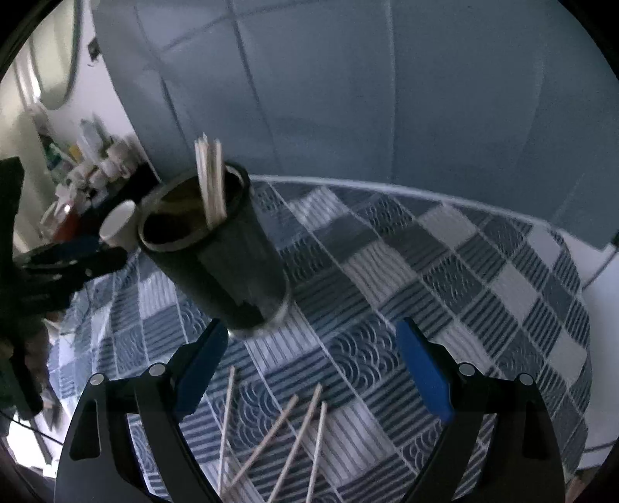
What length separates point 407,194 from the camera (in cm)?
36.6

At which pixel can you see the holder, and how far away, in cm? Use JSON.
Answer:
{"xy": [228, 263], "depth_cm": 17.0}

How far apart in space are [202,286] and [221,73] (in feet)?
1.09

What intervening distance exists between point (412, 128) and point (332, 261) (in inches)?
8.68

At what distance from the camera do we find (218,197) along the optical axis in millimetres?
197

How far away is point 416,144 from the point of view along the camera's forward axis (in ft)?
0.96

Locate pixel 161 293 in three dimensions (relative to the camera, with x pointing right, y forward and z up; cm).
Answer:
(-23.0, 31.8, -5.5)

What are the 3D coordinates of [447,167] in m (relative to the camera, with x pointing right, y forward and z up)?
(0.214, 0.302, 0.138)

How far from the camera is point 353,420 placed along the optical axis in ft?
0.63

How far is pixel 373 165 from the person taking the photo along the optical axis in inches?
13.83

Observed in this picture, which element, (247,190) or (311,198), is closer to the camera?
(247,190)

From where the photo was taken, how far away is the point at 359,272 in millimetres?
295

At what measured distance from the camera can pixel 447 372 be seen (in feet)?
0.22

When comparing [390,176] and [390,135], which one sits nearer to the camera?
[390,135]

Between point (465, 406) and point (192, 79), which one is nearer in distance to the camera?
point (465, 406)

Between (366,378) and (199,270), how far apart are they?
19.0 cm

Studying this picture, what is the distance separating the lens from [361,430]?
18.4cm

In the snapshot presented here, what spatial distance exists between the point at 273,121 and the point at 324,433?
1.394ft
